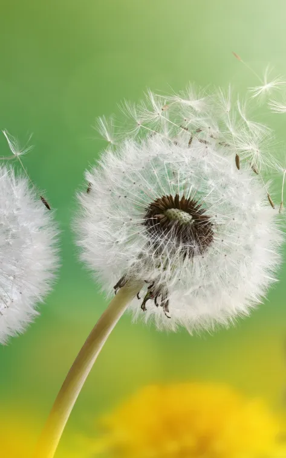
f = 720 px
**What's the range from the camera to the dandelion seed @ 106,129? Measure in centimetres. Just the number.**
16.8

**closer one? pixel 281,126 / pixel 122,175**
pixel 122,175

**Depth to the white dandelion puffball @ 184,212, please. Measure in centimetres. Just the number.**
14.8

**Say how far pixel 122,175 is from the white dandelion puffball @ 184,212. Measure in centimetres. Just the number.**
1.8

**For this image, determine the depth of pixel 190,382. Measure in centimetres. Just the number.**
17.9

**In this picture, how far from the camera is pixel 158,259? Measure in centimetres. Just the number.**
14.8

**how far is pixel 158,259 from the dandelion seed @ 106,129 in real life
Measure in centimetres. Just the number.**
3.7

